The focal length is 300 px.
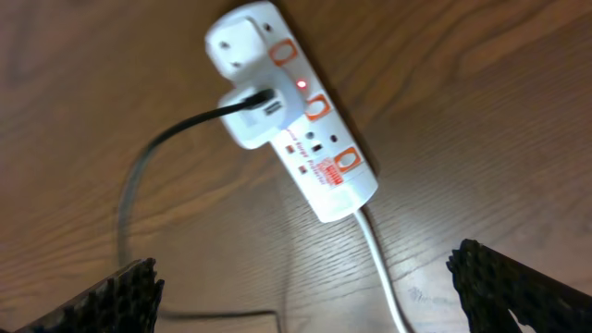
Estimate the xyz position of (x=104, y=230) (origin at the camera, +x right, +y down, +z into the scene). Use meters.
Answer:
(-0.249, 0.087, 0.393)

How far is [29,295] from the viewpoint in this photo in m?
0.47

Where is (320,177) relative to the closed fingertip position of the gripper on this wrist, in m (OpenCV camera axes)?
(0.025, -0.024, 0.184)

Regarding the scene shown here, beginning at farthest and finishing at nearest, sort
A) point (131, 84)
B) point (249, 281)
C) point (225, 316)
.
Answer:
point (225, 316)
point (249, 281)
point (131, 84)

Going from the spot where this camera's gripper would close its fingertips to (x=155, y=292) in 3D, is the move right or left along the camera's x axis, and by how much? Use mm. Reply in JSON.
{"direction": "left", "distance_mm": 47}

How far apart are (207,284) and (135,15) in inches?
12.54

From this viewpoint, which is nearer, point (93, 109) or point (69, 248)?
point (93, 109)

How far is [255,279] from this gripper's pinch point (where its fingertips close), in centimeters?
29.4

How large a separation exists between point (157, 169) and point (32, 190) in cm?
20.2

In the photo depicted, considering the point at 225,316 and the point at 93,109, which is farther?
the point at 225,316

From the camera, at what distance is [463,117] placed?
0.26 metres

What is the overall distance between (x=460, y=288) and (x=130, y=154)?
1.173ft

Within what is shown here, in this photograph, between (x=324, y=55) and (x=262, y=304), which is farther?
(x=262, y=304)

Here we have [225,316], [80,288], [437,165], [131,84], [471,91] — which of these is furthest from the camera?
[80,288]

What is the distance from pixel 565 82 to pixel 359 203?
0.19m

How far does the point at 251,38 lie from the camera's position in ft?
0.81

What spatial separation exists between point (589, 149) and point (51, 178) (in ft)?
1.90

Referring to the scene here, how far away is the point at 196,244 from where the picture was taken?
36.8 cm

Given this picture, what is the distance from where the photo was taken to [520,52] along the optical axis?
239 mm

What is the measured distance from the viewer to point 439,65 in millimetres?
255

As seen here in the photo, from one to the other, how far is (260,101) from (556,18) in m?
0.23

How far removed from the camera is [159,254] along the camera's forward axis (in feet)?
1.27

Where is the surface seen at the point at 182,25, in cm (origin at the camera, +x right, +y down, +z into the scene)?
(-10.7, -13.5, 28.8)

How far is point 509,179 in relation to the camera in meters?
0.27

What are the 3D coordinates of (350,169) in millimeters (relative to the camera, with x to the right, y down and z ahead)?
(51, 4, 272)

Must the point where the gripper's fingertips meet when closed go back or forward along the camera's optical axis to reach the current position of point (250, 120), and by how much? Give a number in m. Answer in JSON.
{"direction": "forward", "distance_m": 0.147}

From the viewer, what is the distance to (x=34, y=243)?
43.1 cm
